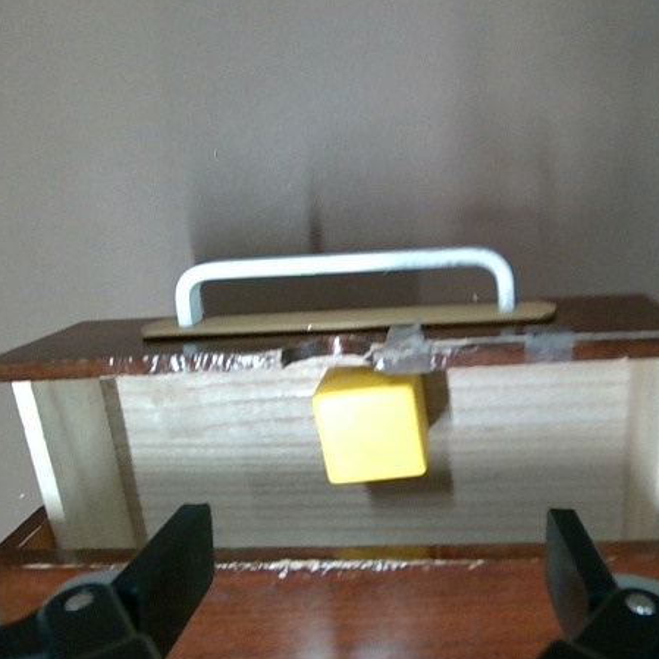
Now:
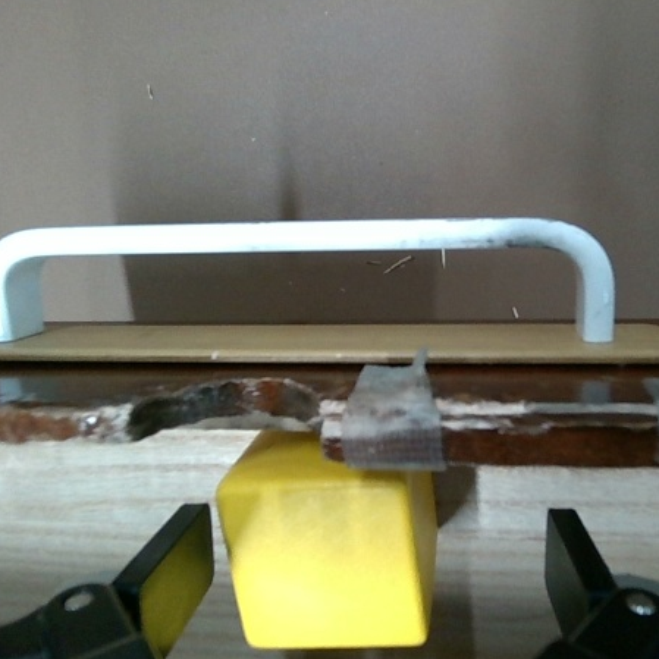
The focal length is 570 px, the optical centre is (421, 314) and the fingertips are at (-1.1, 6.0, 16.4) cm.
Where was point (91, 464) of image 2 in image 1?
[217, 401]
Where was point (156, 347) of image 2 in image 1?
[276, 324]
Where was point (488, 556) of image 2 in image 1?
[459, 443]
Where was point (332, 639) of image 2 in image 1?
[377, 472]
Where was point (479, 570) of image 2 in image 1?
[454, 451]
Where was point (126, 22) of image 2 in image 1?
[198, 108]
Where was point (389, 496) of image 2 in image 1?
[404, 391]
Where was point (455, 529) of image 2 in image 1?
[439, 426]
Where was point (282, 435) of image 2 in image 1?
[342, 369]
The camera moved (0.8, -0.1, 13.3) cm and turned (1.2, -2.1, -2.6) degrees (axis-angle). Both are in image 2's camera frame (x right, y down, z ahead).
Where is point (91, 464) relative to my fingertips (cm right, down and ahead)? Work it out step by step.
Match in image 1: (217, 401)
Lens distortion: small
Corrected for the turn = (217, 401) rotated by (-1.2, 2.1, 2.6) degrees = (236, 403)
Shift in x = 236 − 91 = 145 px
Pixels from centre = 236 − 421 = -185 px
Depth = (focal length × move right − pixels from centre × move ahead) / shift = (570 × 0.8 − (-185) × 13.3) / 145 = (456 − (-2460.5)) / 145 = 2916.5 / 145 = 20.1 cm
Right of the camera ≈ -11.8 cm
Down from the camera ≈ 5.3 cm
Offset = (right, down, depth) − fingertips = (-11.8, 5.3, 20.1) − (-1.1, 6.0, 16.4) = (-10.7, -0.7, 3.7) cm
Between the fingers? no
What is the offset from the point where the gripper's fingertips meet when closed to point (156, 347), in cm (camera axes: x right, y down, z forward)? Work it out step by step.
Match in image 1: (276, 324)
Lens distortion: small
Corrected for the turn = (276, 324) rotated by (-1.2, 2.1, 2.6) degrees = (297, 330)
Shift in x = 297 − 156 = 141 px
Pixels from centre = 297 − 421 = -124 px
Depth = (focal length × move right − pixels from centre × move ahead) / shift = (570 × 0.8 − (-124) × 13.3) / 141 = (456 − (-1649.2)) / 141 = 2105.2 / 141 = 14.9 cm
Right of the camera = (x − centre x) × depth / focal length = (156 − 421) × 14.9 / 570 = -6.9 cm
Down from the camera = (y − centre y) × depth / focal length = (347 − 314) × 14.9 / 570 = 0.9 cm
Offset = (right, down, depth) − fingertips = (-6.9, 0.9, 14.9) − (-1.1, 6.0, 16.4) = (-5.8, -5.1, -1.5) cm
Between the fingers? no
